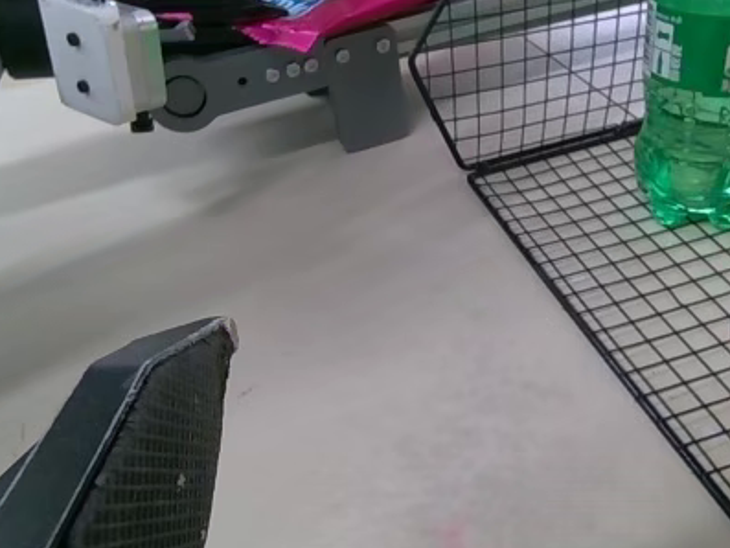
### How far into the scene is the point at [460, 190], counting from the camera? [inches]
15.6 inches.

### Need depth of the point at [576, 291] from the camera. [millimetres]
312 millimetres.

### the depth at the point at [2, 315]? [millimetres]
371 millimetres.

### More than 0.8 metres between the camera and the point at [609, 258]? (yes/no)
No.

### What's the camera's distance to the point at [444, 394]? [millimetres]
278 millimetres.

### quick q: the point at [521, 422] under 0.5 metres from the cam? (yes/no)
Yes.

